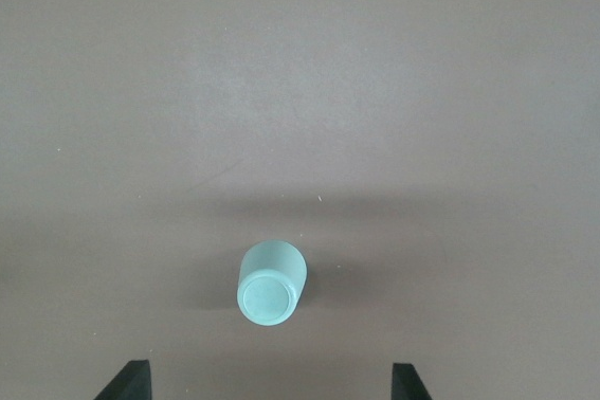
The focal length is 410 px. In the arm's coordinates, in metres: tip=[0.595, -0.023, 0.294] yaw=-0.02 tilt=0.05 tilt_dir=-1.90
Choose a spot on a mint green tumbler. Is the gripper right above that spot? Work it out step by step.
Mint green tumbler: pixel (273, 272)
Where the gripper would land: (294, 235)
Error right in the image ≈ -0.019 m
Error up in the image ≈ -0.020 m
Image right, in the arm's axes = (cos(yaw), sin(yaw)) = (cos(-0.02), sin(-0.02)) = (1.000, -0.020)
Image up, in the arm's axes = (-sin(yaw), cos(yaw)) = (0.020, 1.000)
Move = error right · image right + error up · image up = -0.019 · (1.000, -0.020) + (-0.020) · (0.020, 1.000) = (-0.019, -0.020) m
Target = tip + move = (0.595, -0.023) + (-0.019, -0.020) = (0.576, -0.043) m
Distance to move = √((-0.019)² + (-0.020)²) = 0.028 m
Lined up (within 0.02 m)? 0.028 ≥ 0.02, so no
